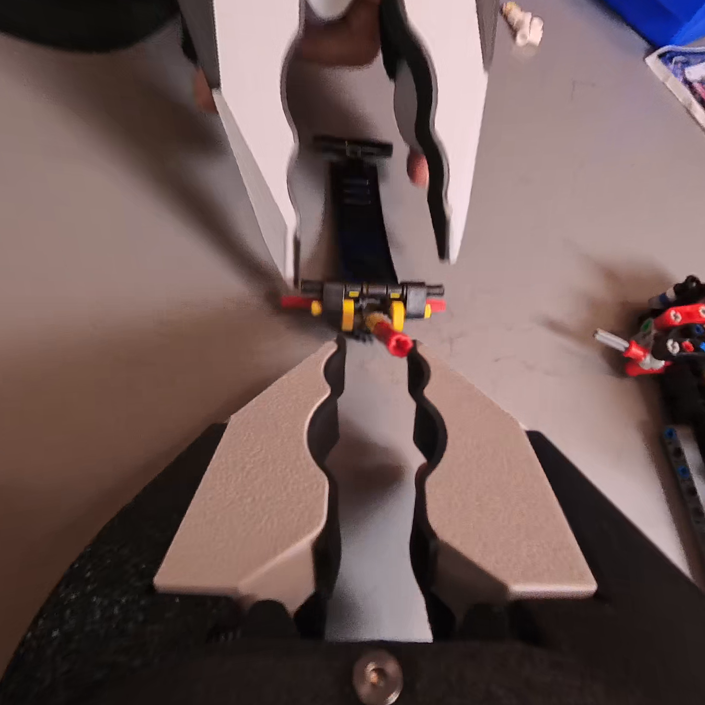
**Question:** Depth to the point at 227,273, please.
**Answer:** 18.8 cm.

**Question:** Which of the point at 47,49 and the point at 188,313 is at the greater distance from the camera?
**Answer:** The point at 47,49.

**Question:** Find the distance between the point at 310,695 and the camera.
**Answer:** 4.6 cm.

**Question:** Estimate the distance between the camera and the point at 41,9.
**Answer:** 22.0 cm.

**Question:** camera to the point at 332,269 distance pls
**Answer:** 19.5 cm.

**Question:** Measure the point at 310,695 to the point at 47,49, straight line.
**Answer:** 29.7 cm.

**Question:** the depth at the point at 515,414?
**Answer:** 17.5 cm.

